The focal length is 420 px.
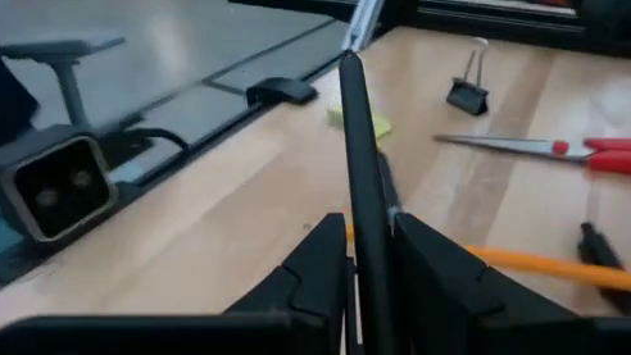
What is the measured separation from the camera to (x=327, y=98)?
34.9 centimetres

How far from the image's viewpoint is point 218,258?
0.207 m

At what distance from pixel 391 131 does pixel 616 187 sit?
5.60 inches

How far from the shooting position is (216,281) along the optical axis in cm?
19.6

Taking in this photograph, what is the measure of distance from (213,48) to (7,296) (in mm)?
2864

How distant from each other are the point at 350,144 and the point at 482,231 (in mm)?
120

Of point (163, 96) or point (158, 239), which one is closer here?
point (158, 239)

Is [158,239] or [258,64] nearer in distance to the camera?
[158,239]

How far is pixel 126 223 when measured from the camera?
231 mm

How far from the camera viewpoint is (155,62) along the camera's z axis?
8.762 feet

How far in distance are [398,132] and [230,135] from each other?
12.3 centimetres

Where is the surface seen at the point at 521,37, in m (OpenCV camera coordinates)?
(0.226, -0.154, 0.440)

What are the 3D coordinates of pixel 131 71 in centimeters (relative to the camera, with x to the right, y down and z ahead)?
(-114.3, -66.4, 256.2)

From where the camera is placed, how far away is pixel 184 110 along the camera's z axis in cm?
207.4

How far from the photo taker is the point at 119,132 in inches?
9.44

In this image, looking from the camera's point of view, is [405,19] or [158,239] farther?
[405,19]

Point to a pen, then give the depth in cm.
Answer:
[362, 204], 11.2 cm

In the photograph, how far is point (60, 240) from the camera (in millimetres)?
212
